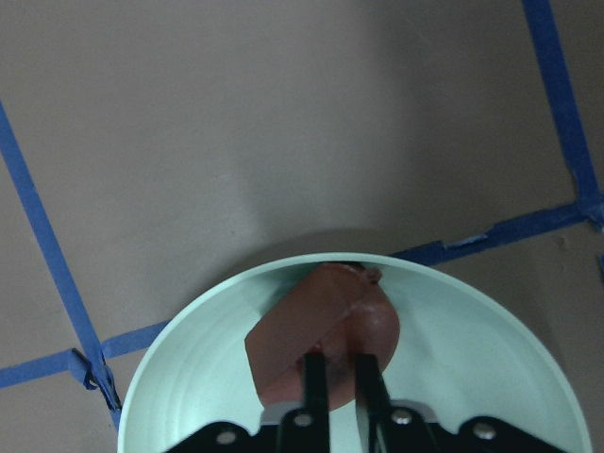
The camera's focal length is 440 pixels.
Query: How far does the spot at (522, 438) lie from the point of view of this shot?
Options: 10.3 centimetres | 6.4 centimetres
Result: 10.3 centimetres
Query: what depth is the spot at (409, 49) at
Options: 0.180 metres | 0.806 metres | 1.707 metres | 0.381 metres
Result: 0.180 metres
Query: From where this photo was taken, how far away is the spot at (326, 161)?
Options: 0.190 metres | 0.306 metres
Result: 0.190 metres
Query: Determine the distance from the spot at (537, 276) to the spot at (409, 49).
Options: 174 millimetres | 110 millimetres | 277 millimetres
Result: 110 millimetres
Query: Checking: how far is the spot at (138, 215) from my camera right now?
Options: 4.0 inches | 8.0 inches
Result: 8.0 inches
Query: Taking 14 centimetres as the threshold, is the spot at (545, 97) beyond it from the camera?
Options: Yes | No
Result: Yes
